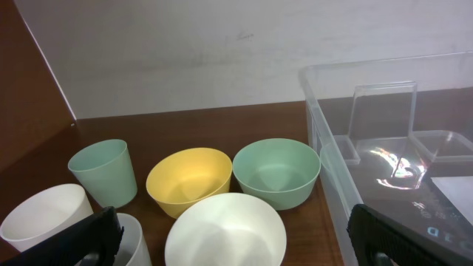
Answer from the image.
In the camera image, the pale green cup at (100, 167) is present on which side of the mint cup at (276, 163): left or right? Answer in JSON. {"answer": "left"}
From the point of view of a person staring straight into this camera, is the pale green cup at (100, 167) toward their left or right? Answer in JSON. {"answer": "right"}
